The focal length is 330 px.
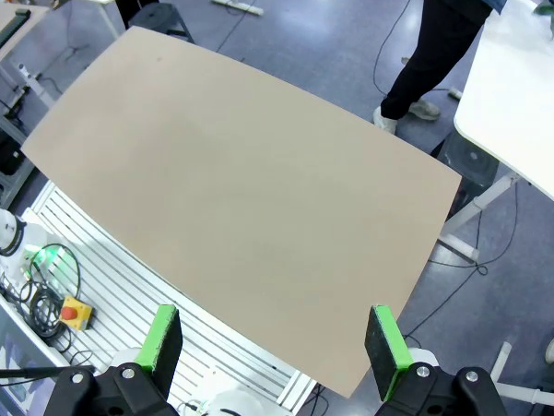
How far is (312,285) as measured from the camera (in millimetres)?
690

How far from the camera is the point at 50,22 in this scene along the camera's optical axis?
262.3cm

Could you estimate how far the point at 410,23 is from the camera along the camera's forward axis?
2.217 m

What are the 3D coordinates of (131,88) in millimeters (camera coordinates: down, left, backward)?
(-369, 444, -913)

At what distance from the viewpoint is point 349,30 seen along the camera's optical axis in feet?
7.144

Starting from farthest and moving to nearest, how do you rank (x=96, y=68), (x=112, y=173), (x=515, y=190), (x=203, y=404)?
(x=515, y=190)
(x=96, y=68)
(x=112, y=173)
(x=203, y=404)

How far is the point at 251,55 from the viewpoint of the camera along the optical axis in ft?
6.909

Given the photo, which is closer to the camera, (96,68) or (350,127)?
(350,127)

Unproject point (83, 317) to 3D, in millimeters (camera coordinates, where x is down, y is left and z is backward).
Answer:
(293, 523, -763)

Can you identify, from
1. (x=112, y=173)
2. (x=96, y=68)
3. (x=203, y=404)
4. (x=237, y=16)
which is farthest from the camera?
(x=237, y=16)

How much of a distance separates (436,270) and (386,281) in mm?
1056

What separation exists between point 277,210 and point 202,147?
0.257 metres

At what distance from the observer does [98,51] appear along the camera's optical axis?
2282mm

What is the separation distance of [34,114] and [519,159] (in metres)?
3.005

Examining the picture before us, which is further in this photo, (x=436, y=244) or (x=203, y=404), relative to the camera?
(x=436, y=244)

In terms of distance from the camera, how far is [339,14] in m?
2.258

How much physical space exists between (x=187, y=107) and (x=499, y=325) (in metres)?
1.773

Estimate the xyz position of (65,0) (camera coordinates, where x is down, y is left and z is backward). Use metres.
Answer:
(-2.430, 2.439, -2.774)

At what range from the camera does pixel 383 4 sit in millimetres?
2311

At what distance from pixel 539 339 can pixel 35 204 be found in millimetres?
2483

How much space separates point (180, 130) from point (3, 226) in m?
0.575

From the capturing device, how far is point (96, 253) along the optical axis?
0.877 metres

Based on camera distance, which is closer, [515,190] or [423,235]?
[423,235]
